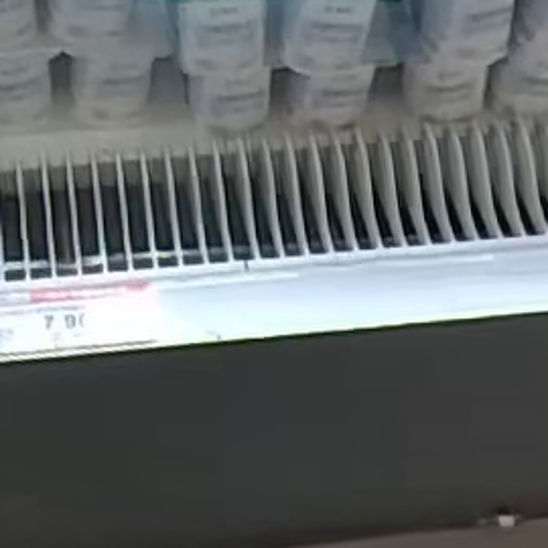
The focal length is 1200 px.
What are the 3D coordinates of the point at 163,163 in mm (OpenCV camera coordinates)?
(-64, -64, 696)

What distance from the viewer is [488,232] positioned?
29.05 inches

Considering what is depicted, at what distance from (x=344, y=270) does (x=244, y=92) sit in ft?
0.380

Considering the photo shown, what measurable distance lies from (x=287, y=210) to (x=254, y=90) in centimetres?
7.0

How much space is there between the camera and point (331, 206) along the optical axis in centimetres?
72.6

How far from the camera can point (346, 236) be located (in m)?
0.719

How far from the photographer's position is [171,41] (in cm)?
67.3

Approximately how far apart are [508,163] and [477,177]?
2.0 centimetres

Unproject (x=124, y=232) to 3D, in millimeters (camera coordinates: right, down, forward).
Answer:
(-89, -25, 713)

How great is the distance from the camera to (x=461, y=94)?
28.37 inches

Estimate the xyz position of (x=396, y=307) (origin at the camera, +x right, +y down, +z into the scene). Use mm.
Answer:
(66, 18, 663)

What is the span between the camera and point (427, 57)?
67.8 centimetres

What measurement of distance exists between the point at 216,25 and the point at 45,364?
0.198 meters

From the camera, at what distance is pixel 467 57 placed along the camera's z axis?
2.214 ft

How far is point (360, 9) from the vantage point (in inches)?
24.45

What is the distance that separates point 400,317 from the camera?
26.03 inches

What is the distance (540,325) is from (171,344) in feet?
0.680
